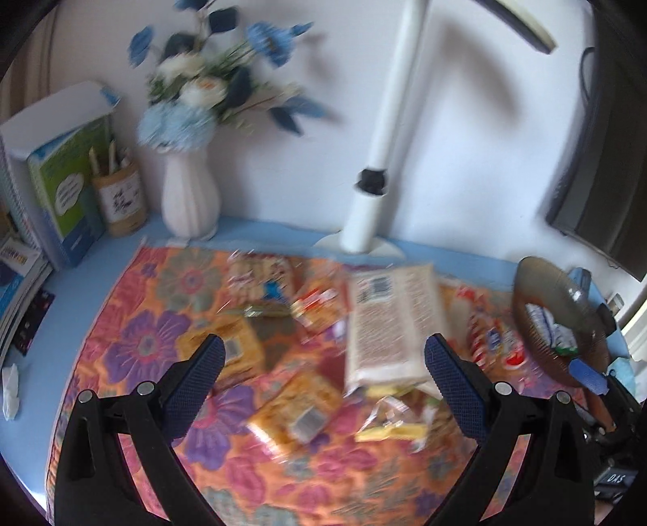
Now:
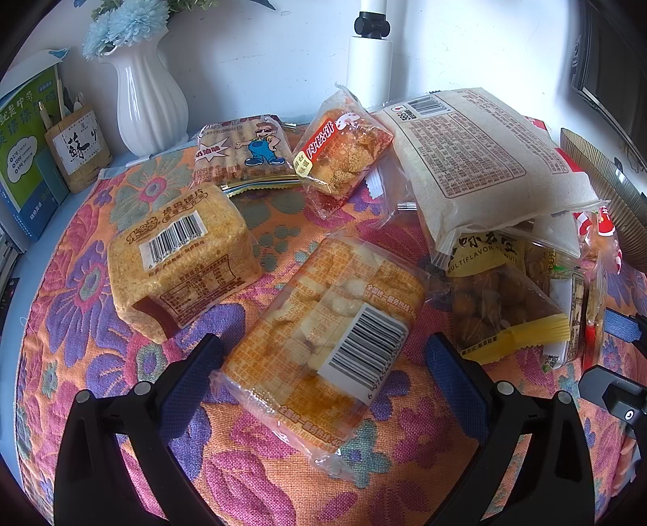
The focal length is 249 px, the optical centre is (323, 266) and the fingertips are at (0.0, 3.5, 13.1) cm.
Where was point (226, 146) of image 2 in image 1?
[251, 278]
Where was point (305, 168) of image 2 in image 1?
[298, 313]
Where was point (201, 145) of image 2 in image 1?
[234, 270]
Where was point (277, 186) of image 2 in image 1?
[281, 315]
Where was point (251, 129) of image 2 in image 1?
[269, 267]
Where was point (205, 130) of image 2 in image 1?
[236, 256]
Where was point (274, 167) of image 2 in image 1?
[280, 303]
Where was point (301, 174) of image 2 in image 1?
[295, 315]
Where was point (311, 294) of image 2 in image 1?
[290, 396]
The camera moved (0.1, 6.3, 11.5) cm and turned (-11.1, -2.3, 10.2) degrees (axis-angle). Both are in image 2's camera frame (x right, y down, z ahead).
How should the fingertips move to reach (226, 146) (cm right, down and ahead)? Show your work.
Same point in image 1: (251, 278)
Lens distortion: too large to triangulate
Depth ≈ 15.9 cm
Right of the camera ≈ -7.2 cm
Down from the camera ≈ -8.8 cm
Offset = (right, down, depth) − fingertips = (-7.2, -8.8, 15.9) − (0.0, 3.5, 13.1) = (-7.2, -12.3, 2.8) cm
Is that point where the fingertips would close? no
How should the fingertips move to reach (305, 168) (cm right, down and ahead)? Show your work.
Same point in image 1: (298, 313)
Lens distortion: small
Corrected for the turn = (298, 313) rotated by (11.1, 2.3, -10.2) degrees = (313, 267)
Shift in y = 267 − 168 = 99 px
Pixels from centre = 267 − 266 = 1 px
Depth = (focal length × move down − pixels from centre × move ahead) / shift = (249 × 6.3 − 1 × 11.5) / 99 = (1568.7 − 11.5) / 99 = 1557.2 / 99 = 15.7 cm
Right of the camera ≈ -1.2 cm
Down from the camera ≈ -6.6 cm
Offset = (right, down, depth) − fingertips = (-1.2, -6.6, 15.7) − (0.0, 3.5, 13.1) = (-1.2, -10.1, 2.6) cm
Is that point where the fingertips would close? no
